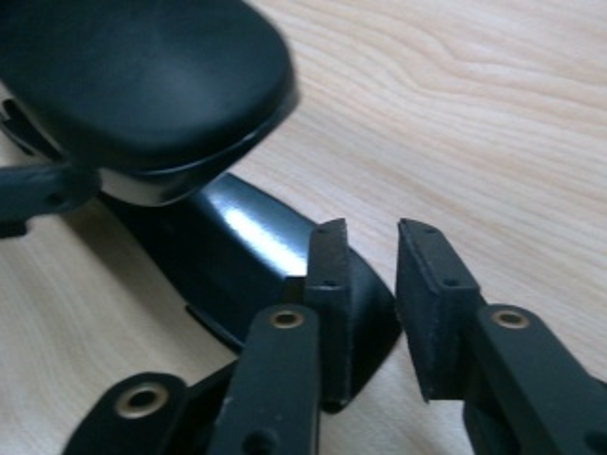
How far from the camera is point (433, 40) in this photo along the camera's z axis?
201 millimetres

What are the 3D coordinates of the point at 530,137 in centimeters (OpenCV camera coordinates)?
(9.1, -3.6, 15.8)

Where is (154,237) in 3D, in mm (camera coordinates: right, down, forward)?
(-57, 4, 165)

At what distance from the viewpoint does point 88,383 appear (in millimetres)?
143

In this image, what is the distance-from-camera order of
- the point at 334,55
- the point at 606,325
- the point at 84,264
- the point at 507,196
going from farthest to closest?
the point at 334,55 > the point at 84,264 > the point at 507,196 > the point at 606,325

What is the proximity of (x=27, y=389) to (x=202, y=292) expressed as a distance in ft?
0.216

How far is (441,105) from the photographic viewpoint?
0.177m

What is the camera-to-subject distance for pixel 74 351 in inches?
5.92

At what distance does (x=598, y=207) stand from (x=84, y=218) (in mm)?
203

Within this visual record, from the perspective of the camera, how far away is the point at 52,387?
14.5 centimetres

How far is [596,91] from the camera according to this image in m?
0.164

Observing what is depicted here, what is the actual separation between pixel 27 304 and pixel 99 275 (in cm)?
2.9

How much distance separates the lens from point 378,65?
0.199 m

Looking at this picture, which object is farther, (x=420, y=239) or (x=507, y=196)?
(x=507, y=196)

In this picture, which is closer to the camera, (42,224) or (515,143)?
(515,143)

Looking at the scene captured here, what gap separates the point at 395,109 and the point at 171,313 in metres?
0.125

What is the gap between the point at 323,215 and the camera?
0.160m
